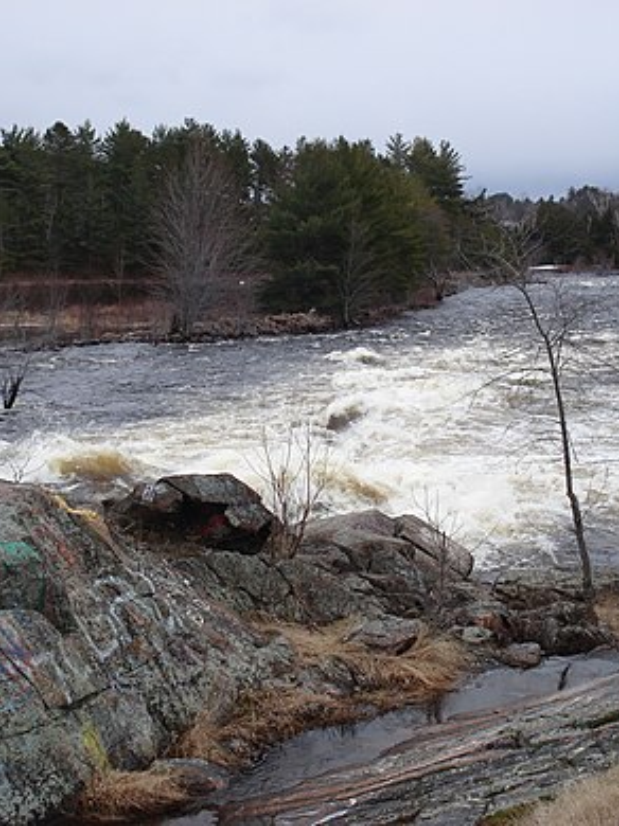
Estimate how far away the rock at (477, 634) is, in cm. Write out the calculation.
Edge pixels: (458, 635), (493, 635)
True span ≈ 30.1 cm
Apparent span = 493 - 458 = 35 px
Focal length ≈ 990 px
Depth = focal length * true span / apparent span = 990 * 30.1 / 35 = 851.4 cm
